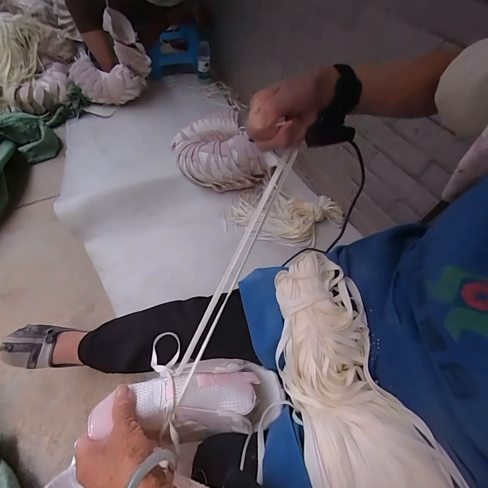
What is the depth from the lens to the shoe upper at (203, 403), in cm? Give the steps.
Opposite edges: (88, 418), (283, 391)
True size across the line of sight ≈ 25.3 cm
Apparent size = sqrt((283 - 88)^2 + (418 - 391)^2) = 197 px
Focal length ≈ 270 px
Depth = focal length * true size / apparent size = 270 * 25.3 / 197 = 34.7 cm
